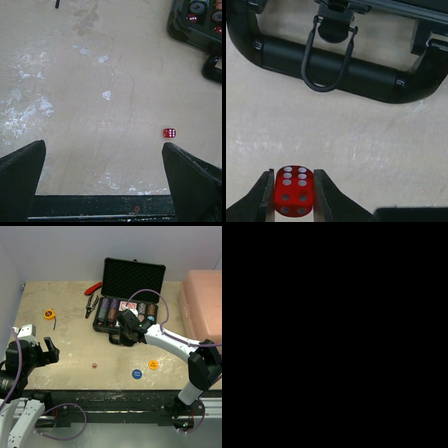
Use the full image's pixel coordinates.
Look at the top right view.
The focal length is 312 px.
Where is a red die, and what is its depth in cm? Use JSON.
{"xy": [294, 189], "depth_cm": 12.3}
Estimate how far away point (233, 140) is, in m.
0.25
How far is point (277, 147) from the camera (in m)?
0.25
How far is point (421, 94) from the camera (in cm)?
19.3
